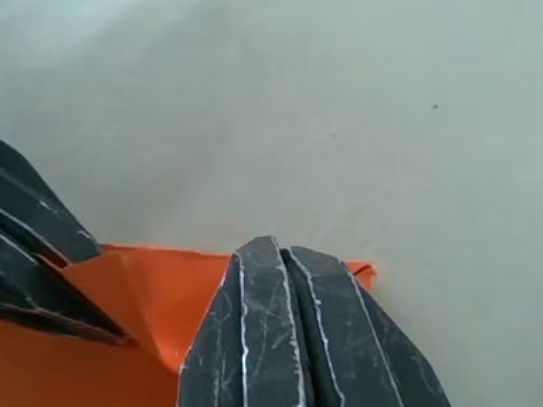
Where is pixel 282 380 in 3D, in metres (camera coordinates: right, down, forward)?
(0.001, 0.019, 0.061)

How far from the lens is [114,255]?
11.1 cm

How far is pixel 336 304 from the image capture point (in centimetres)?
7.1

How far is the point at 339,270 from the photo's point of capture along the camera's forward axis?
0.080 metres

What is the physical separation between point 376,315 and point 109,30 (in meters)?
0.164

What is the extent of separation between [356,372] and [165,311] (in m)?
0.057

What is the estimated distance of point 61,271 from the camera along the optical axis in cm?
11.2

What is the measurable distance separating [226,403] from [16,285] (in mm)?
60

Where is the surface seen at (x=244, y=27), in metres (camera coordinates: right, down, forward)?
(-0.009, -0.061, 0.189)

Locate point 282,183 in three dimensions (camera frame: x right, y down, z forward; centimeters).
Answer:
(0.3, -0.5, 15.1)

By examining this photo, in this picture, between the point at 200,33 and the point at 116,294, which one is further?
the point at 200,33

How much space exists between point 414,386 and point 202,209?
0.306 feet

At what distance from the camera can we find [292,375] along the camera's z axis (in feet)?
0.203

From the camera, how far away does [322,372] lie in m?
0.063

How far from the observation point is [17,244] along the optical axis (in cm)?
10.8

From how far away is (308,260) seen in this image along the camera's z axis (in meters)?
0.084

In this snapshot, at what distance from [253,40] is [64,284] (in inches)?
4.28

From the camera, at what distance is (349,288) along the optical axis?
2.95 inches
